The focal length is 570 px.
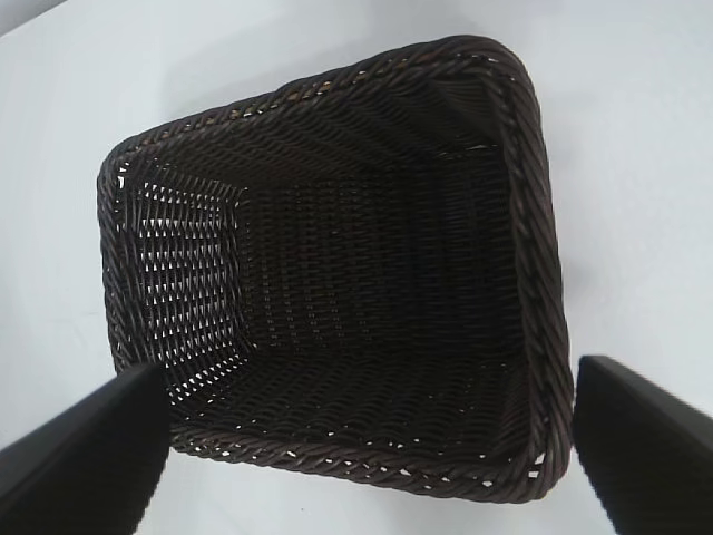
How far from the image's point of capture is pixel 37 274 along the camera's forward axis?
55.4 centimetres

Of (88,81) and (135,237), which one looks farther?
(88,81)

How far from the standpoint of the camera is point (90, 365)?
50.8cm

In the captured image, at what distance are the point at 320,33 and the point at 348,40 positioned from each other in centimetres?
2.4

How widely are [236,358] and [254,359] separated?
1.2 centimetres

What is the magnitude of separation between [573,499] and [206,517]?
267 mm

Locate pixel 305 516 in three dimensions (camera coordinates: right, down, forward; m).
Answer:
(-0.037, 0.176, 0.388)

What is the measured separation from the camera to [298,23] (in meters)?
0.411

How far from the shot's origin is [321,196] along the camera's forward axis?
390 mm

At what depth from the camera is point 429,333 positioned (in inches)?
13.65

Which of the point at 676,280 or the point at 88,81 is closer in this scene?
the point at 676,280

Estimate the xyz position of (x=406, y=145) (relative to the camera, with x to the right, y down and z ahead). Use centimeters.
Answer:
(2.6, -6.2, 32.5)

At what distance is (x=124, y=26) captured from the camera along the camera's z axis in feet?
1.665

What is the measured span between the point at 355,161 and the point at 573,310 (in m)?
0.153

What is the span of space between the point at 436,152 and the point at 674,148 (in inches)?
4.91

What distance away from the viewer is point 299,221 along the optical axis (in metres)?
0.400

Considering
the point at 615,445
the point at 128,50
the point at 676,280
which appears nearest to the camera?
the point at 615,445

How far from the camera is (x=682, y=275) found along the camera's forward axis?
29.3 cm

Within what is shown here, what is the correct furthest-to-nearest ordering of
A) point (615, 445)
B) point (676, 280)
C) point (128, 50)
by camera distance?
point (128, 50), point (676, 280), point (615, 445)

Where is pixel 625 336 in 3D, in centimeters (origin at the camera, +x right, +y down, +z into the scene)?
(14.0, 4.3, 30.3)

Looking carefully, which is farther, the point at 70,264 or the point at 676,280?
the point at 70,264

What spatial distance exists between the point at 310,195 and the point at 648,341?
225 mm

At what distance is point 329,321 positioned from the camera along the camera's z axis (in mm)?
382
